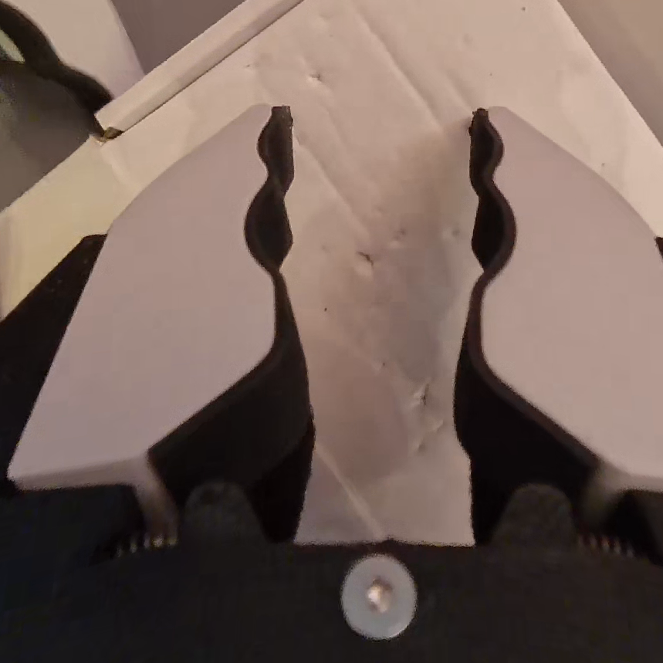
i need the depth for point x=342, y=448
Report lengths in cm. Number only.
15.9
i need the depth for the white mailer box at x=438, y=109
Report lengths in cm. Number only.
13.5
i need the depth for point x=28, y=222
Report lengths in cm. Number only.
15.2
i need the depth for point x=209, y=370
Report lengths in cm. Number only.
7.6
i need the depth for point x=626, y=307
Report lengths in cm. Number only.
8.0
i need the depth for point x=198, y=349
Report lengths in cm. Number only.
7.8
